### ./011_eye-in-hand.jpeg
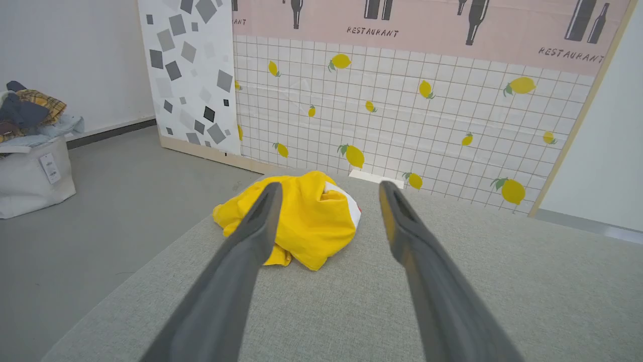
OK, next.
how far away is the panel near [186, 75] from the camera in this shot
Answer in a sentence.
The panel near [186, 75] appears at a camera distance of 45.4 inches.

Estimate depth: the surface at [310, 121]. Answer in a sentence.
From the viewpoint of this photo, the surface at [310, 121] is 40.7 inches away.

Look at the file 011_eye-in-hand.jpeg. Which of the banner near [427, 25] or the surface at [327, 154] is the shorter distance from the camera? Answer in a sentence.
Between the banner near [427, 25] and the surface at [327, 154], the one more in the foreground is the banner near [427, 25].

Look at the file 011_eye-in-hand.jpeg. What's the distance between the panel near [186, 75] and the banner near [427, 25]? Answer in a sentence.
A straight line from the panel near [186, 75] to the banner near [427, 25] would be 41.3 inches long.

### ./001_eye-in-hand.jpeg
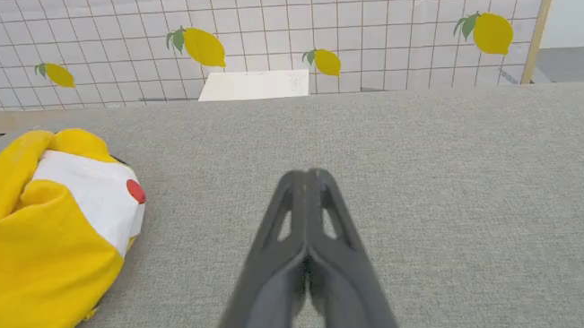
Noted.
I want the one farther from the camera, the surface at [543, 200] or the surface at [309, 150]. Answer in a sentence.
Comparing the surface at [543, 200] with the surface at [309, 150], the object at greater depth is the surface at [309, 150].

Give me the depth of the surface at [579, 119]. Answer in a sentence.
The distance between the lens and the surface at [579, 119] is 14.1 inches.

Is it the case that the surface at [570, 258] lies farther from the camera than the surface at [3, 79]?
no

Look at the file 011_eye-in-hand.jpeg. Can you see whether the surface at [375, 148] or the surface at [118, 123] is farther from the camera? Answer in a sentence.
Of the surface at [375, 148] and the surface at [118, 123], the one farther from the camera is the surface at [118, 123].

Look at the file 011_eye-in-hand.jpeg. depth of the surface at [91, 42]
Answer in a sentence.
From the lens, the surface at [91, 42] is about 49.6 inches away.

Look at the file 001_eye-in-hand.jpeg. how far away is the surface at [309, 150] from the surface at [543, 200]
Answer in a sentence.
The surface at [543, 200] and the surface at [309, 150] sit about 6.6 inches from each other.

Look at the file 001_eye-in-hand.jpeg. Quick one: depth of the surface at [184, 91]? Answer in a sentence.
The surface at [184, 91] sits 38.5 inches from the camera.

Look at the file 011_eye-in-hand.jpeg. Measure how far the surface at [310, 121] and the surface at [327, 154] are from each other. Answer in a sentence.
Measured point to point, the surface at [310, 121] and the surface at [327, 154] are 6.1 inches apart.

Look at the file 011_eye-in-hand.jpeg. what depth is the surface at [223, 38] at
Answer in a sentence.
The camera is separated from the surface at [223, 38] by 39.8 inches.

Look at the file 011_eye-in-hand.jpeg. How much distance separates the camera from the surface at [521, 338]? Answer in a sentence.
The distance between the lens and the surface at [521, 338] is 8.9 inches.

